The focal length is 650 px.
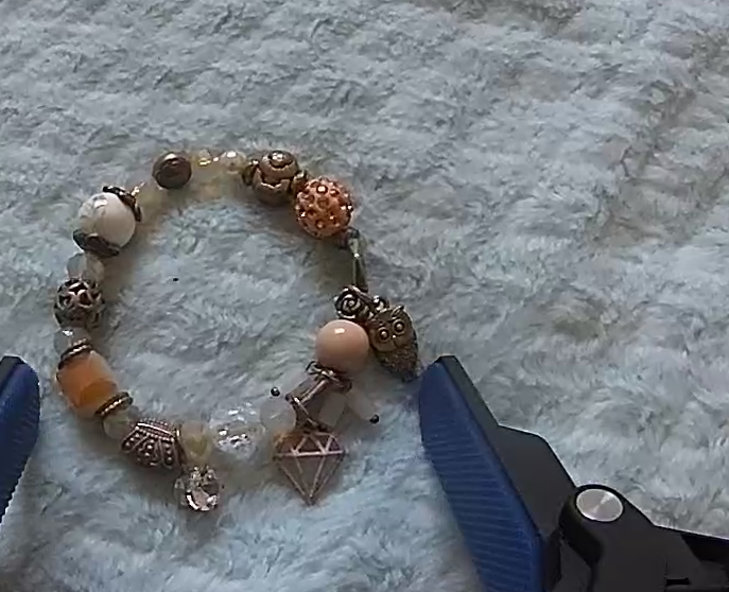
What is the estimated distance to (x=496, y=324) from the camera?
4.93 inches

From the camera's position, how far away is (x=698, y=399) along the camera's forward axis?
122 mm

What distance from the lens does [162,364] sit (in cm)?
12.0

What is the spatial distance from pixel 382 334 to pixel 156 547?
0.06 metres

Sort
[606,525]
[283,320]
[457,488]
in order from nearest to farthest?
[606,525]
[457,488]
[283,320]

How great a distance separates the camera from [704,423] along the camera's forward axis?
0.12 m

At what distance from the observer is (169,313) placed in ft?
0.40

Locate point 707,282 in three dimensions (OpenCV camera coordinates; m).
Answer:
(0.076, -0.001, 0.130)

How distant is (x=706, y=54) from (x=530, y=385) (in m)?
0.10

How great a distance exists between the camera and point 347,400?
0.12 m

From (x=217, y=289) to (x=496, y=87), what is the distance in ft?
0.25

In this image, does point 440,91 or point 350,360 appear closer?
point 350,360

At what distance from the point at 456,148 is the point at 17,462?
10.7 centimetres

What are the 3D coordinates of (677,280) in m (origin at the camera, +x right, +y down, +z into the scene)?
(0.068, -0.001, 0.130)

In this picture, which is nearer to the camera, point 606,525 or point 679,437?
point 606,525

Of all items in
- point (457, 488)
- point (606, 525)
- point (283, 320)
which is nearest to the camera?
point (606, 525)

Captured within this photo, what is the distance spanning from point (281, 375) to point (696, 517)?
89mm

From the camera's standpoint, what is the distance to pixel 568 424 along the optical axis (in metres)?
0.12

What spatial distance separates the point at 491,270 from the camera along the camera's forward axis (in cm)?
12.9

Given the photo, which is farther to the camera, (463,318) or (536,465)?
(463,318)

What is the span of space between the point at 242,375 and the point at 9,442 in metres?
0.04

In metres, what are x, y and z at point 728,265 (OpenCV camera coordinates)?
(0.083, -0.004, 0.132)

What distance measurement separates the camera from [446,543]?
112 mm
